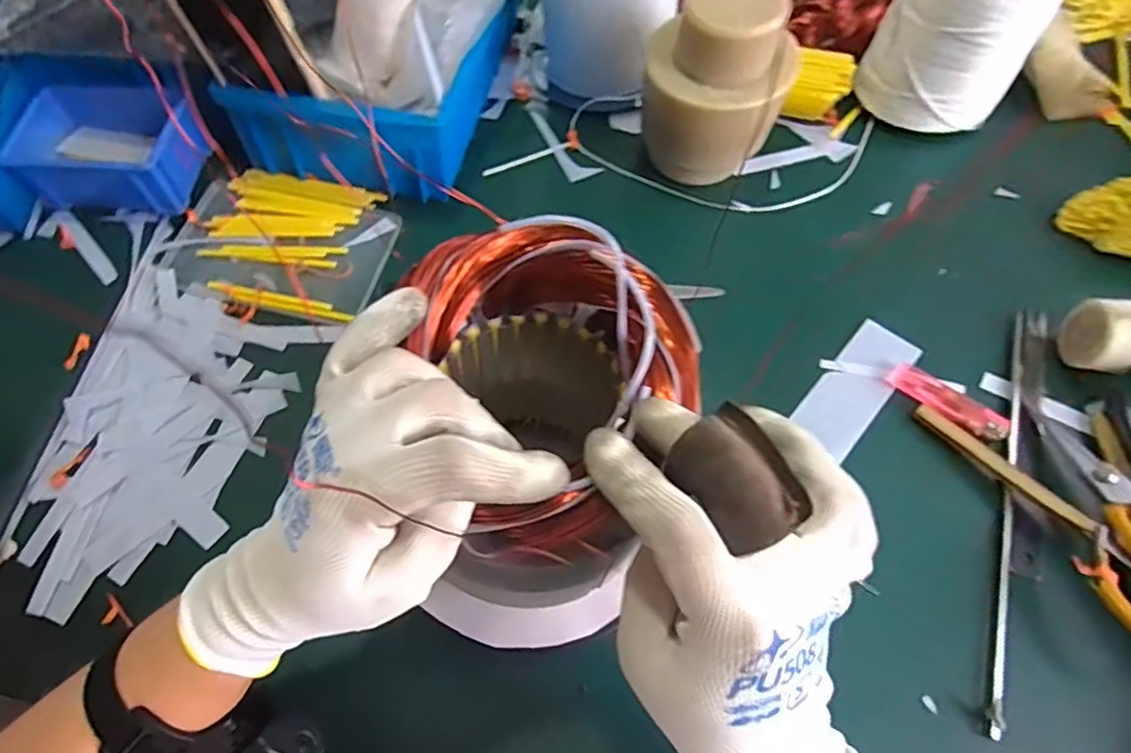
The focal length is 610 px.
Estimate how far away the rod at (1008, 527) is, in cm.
40.1
